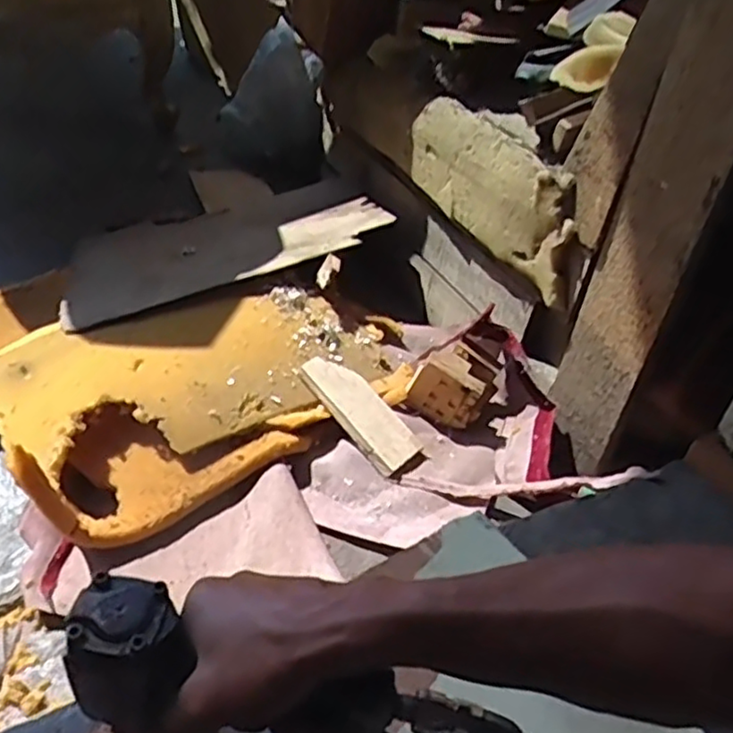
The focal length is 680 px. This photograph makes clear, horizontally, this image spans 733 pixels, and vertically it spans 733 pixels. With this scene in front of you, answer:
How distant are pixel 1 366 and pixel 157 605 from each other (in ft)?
1.97

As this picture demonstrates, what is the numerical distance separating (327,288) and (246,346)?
173 millimetres

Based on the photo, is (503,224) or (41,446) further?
(503,224)

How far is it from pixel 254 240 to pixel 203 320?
0.661 ft

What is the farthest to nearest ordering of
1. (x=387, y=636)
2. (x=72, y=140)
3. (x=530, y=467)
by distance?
(x=72, y=140), (x=530, y=467), (x=387, y=636)

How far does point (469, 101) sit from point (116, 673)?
2.514 ft

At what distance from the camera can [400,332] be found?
40.11 inches

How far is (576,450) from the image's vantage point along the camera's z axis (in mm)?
833

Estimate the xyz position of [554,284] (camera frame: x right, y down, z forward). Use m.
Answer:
(0.220, -0.096, 0.791)

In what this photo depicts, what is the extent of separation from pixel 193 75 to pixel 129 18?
1.586ft

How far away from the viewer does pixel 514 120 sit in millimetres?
799

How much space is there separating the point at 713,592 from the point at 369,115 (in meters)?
0.88

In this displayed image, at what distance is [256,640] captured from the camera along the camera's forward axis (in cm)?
33.0

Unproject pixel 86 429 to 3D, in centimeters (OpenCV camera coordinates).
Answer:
(-31.6, 7.1, 76.3)

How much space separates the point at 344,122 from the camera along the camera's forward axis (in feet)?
3.69

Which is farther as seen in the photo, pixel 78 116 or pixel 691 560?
pixel 78 116

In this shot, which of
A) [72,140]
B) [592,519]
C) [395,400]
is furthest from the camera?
[72,140]

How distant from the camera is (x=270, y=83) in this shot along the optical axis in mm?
1308

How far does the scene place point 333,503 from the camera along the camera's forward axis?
793 millimetres

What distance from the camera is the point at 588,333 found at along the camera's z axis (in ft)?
2.58

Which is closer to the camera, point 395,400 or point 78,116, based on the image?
point 395,400

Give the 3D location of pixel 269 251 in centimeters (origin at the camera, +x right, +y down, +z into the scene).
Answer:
(-14.3, -16.9, 99.6)

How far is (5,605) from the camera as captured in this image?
2.224ft
